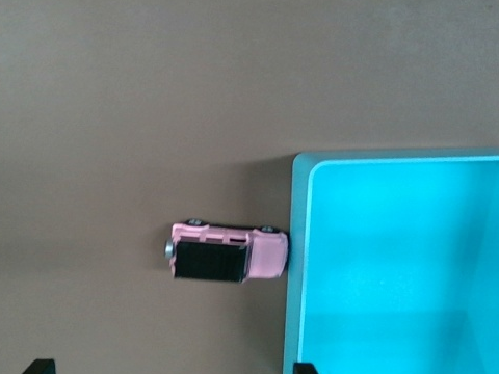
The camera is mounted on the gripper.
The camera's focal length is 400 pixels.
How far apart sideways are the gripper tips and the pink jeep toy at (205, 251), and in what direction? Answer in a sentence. The lateral move that lines the hand up with the pink jeep toy at (205, 251) is 14 mm right.
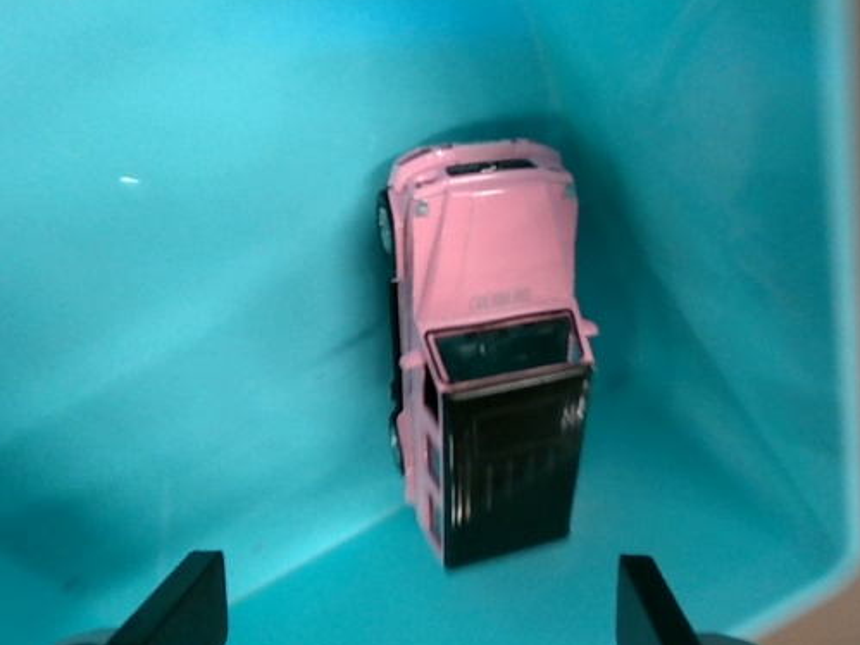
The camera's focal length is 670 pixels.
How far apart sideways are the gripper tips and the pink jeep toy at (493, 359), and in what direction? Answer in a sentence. The lateral move that lines the hand up with the pink jeep toy at (493, 359) is 17 mm right.
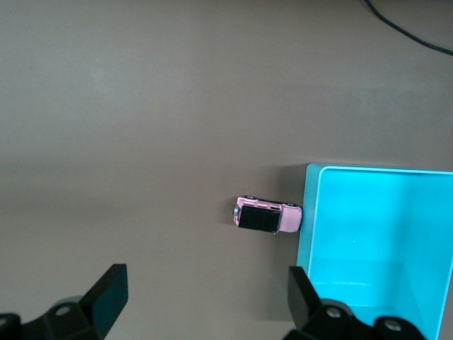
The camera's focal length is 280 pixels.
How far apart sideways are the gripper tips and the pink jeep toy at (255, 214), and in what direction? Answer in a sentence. The lateral move that lines the hand up with the pink jeep toy at (255, 214) is 64 mm right.
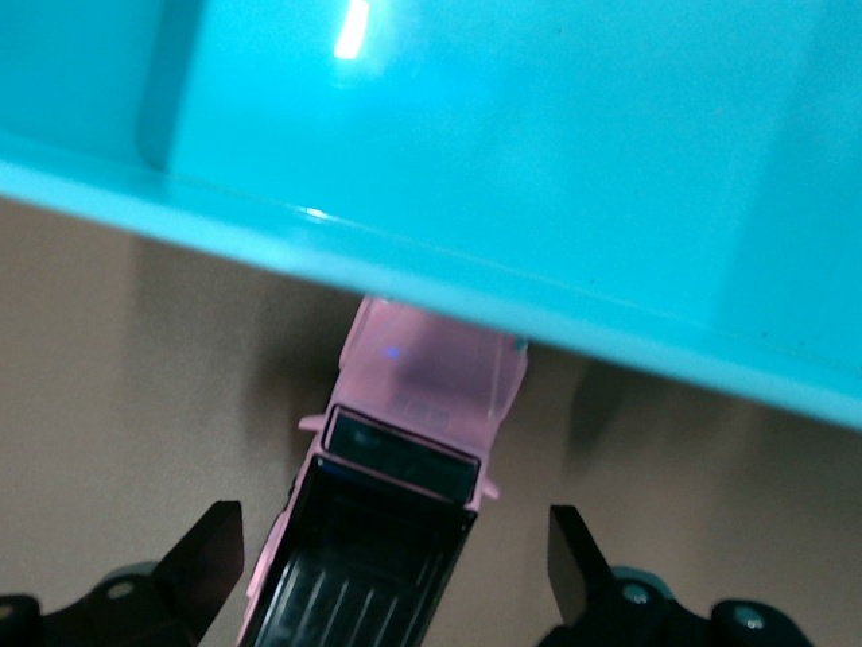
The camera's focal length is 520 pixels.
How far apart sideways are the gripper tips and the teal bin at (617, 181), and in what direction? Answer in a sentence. The lateral move that lines the hand up with the teal bin at (617, 181) is 70 mm right.
